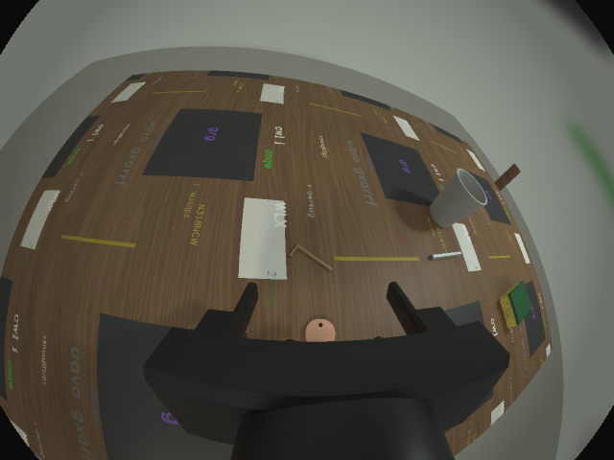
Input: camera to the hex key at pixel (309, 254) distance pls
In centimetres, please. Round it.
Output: 21
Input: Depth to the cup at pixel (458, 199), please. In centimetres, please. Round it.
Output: 25
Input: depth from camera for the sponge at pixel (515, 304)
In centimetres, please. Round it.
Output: 23
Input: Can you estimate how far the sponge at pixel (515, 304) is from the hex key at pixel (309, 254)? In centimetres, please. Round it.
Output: 36
